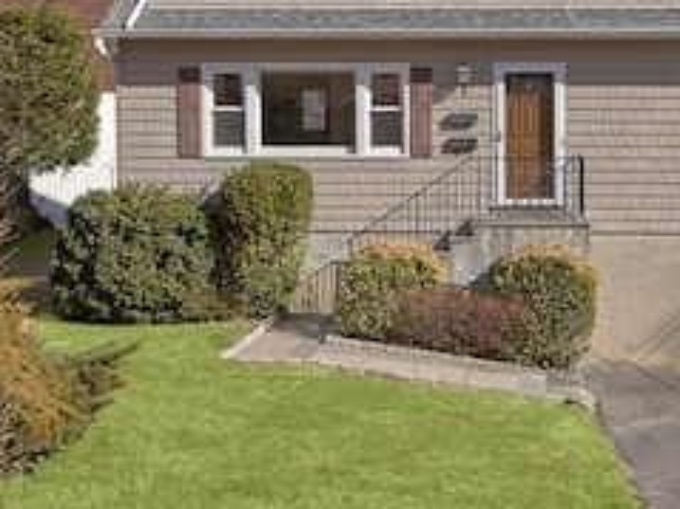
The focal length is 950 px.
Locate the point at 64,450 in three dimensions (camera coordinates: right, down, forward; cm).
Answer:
(-187, 133, 743)

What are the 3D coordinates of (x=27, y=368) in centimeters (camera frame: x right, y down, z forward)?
(-209, 74, 728)

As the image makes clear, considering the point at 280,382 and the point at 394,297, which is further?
the point at 394,297

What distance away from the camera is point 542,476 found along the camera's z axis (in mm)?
7280

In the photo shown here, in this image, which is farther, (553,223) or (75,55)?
(75,55)

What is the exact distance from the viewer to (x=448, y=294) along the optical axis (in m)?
11.6

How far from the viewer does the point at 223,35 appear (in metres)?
13.4

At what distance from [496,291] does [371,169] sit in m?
2.84

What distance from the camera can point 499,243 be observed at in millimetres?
12580

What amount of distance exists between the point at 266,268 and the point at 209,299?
801 mm

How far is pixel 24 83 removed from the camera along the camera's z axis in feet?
61.4

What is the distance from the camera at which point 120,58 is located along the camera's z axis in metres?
14.2

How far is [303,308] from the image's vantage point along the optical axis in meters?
13.8

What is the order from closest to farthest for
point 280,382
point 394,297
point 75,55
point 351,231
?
point 280,382
point 394,297
point 351,231
point 75,55

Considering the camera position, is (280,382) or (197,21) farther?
(197,21)

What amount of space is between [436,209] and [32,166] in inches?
374

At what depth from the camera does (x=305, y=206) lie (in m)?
13.3

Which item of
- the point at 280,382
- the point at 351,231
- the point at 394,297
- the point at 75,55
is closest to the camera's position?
the point at 280,382

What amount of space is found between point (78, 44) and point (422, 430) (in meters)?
13.8

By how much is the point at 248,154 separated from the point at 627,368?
20.2 feet

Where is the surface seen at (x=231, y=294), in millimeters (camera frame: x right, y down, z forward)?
(-1333, 467, 13053)

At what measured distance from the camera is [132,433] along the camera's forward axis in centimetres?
796

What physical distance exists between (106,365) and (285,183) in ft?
15.8
